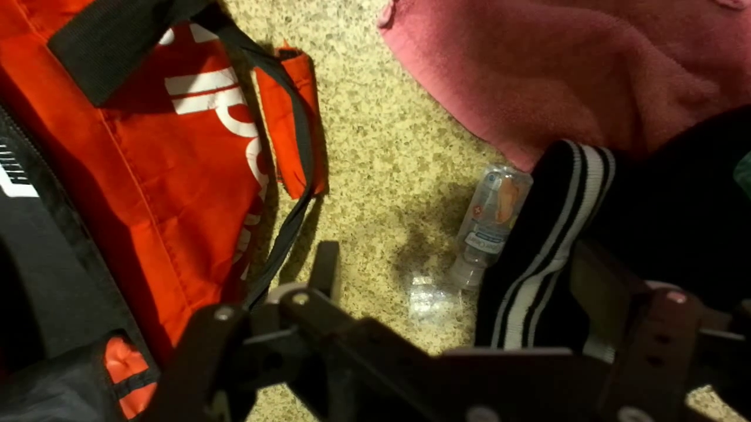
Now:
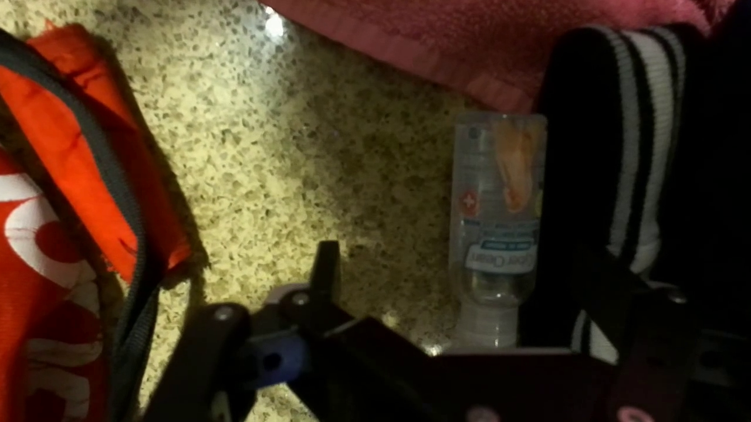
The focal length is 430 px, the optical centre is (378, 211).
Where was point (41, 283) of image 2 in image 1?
[255, 185]
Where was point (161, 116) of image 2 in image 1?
[328, 108]
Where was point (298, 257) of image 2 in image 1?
[377, 205]
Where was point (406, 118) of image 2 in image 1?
[461, 150]
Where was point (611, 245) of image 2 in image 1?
[539, 254]
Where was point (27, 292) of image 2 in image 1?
[250, 190]
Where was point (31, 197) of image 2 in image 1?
[255, 136]
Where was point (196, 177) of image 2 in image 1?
[336, 146]
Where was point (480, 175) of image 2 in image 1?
[487, 199]
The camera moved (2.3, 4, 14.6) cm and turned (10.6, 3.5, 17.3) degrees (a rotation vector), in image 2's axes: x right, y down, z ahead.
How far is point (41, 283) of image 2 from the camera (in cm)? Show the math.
Same point in image 1: (255, 185)
Lens distortion: small
With the camera's turn undone = (255, 185) rotated by (-10.6, -3.5, -17.3) degrees = (234, 307)
Parallax in x = 234 - 41 = 193 px
Pixels from centre = 234 - 378 = -144 px
Depth = (focal length * move right - pixels from centre * move ahead) / parallax = (430 * 2.3 - (-144) * 14.6) / 193 = (989 - (-2102.4)) / 193 = 3091.4 / 193 = 16.0 cm
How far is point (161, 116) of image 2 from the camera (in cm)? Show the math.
Same point in image 1: (328, 108)
Lens distortion: small
With the camera's turn undone = (328, 108) rotated by (-10.6, -3.5, -17.3) degrees = (287, 211)
Parallax in x = 287 - 161 = 126 px
Pixels from centre = 287 - 378 = -91 px
Depth = (focal length * move right - pixels from centre * move ahead) / parallax = (430 * 2.3 - (-91) * 14.6) / 126 = (989 - (-1328.6)) / 126 = 2317.6 / 126 = 18.4 cm
